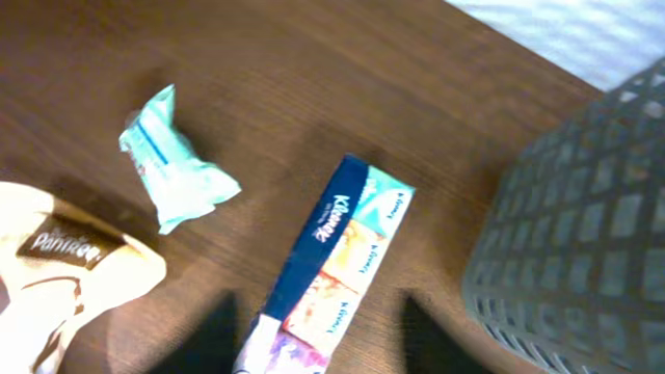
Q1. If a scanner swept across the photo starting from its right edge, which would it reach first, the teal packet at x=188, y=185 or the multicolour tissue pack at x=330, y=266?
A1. the multicolour tissue pack

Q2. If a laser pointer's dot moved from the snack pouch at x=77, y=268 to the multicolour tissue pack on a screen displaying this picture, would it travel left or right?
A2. right

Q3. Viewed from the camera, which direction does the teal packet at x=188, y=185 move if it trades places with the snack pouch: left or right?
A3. left

